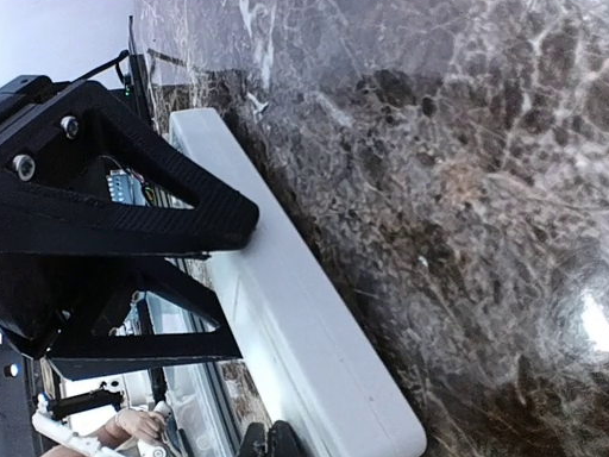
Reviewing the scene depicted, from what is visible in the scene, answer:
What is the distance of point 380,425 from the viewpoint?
72 millimetres

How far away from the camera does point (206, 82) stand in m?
0.19

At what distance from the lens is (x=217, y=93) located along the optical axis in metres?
0.17

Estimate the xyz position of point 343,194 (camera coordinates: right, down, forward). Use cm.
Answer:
(0.9, -0.8, 9.6)

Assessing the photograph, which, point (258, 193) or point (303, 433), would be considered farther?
point (258, 193)

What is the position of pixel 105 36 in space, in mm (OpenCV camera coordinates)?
(-310, -308, 543)

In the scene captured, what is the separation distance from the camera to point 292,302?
0.301 feet

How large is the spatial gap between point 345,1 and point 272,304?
2.76 inches

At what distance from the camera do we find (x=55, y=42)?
505 millimetres

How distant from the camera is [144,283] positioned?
15.6 centimetres

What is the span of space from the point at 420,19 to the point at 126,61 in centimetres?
53.6

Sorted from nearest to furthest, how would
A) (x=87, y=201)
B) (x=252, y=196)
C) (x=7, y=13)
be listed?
(x=87, y=201)
(x=252, y=196)
(x=7, y=13)

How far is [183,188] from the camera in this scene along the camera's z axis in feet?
0.35

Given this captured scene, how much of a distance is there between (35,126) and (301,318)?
0.291 ft

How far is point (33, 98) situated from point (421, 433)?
148 millimetres

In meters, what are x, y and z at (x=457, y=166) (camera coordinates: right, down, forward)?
(0.025, -0.010, 0.063)

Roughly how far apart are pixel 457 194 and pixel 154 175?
8.4 cm

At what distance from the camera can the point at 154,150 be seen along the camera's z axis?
109mm

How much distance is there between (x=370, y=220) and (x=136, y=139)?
0.233 feet

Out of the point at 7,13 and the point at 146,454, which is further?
the point at 146,454

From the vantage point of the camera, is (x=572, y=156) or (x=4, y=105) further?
(x=4, y=105)

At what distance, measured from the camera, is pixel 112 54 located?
22.54 inches

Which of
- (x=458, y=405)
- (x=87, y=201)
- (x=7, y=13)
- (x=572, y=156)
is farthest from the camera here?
(x=7, y=13)
